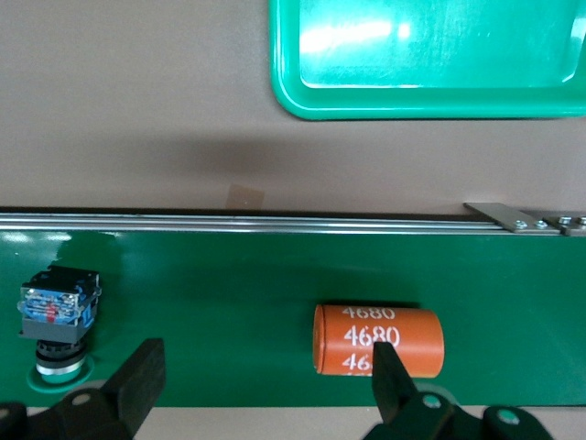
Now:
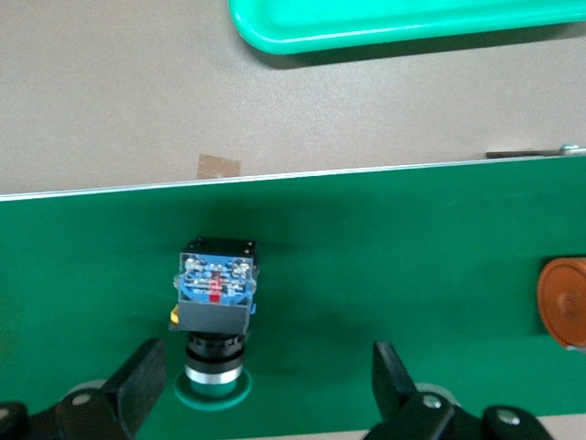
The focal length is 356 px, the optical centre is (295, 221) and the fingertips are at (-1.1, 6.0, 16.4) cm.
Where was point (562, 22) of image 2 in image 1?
[554, 117]
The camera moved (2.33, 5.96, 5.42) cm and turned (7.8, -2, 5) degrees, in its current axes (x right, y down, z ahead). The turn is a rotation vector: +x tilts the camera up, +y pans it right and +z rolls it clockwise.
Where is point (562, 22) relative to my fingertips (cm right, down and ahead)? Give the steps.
Match in image 1: (554, 117)
Lens distortion: small
With the camera's turn undone = (554, 117) rotated by (-7.8, 2, -5) degrees = (556, 144)
Disparity in y = 144 − 22 = 122 px
Pixels from centre = 144 − 221 = -77 px
Depth = (focal length × move down − pixels from centre × move ahead) ÷ disparity = (356 × 5.96 − (-77) × 5.42) ÷ 122 = (2121.76 − (-417.34)) ÷ 122 = 2539.1 ÷ 122 = 20.8 cm
Right of the camera ≈ 15.8 cm
Down from the camera ≈ -11.7 cm
Offset = (right, down, depth) − fingertips = (15.8, -11.7, 20.8) − (-1.1, 6.0, 16.4) = (16.9, -17.7, 4.4) cm
Would closing now pinch that exact spot? no
